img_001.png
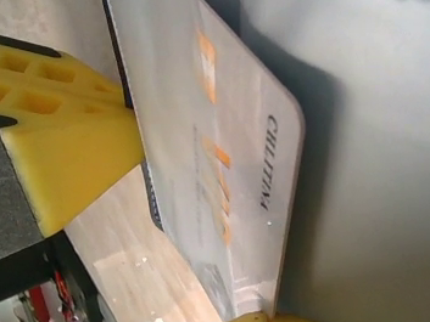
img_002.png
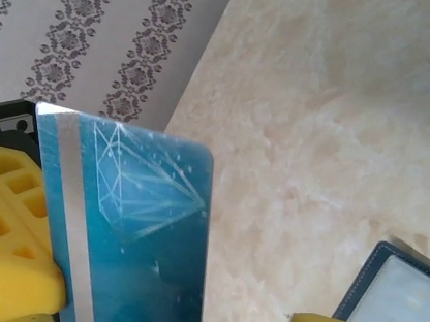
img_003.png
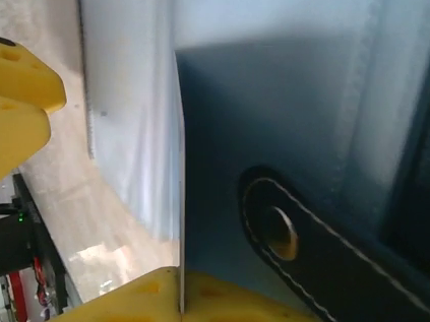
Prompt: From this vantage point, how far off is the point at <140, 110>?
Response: Depth: 5.0 inches.

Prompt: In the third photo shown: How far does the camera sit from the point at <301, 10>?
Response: I'd say 2.6 inches.

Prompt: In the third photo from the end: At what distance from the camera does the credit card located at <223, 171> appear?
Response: Somewhere near 3.5 inches.

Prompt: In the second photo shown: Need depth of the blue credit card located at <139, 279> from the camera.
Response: Its depth is about 3.7 inches.

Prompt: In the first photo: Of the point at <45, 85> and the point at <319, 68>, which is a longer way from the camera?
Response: The farther one is the point at <45, 85>.

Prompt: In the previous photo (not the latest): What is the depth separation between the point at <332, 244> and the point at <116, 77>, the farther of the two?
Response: Looks like 15.0 inches.

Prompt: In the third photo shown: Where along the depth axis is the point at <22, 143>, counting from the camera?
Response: About 5.7 inches from the camera.

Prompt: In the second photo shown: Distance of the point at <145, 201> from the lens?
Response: It's roughly 3.4 inches from the lens.

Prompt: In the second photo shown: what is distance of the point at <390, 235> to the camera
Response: Close to 11.6 inches.

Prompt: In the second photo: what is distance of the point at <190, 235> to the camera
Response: About 3.2 inches.

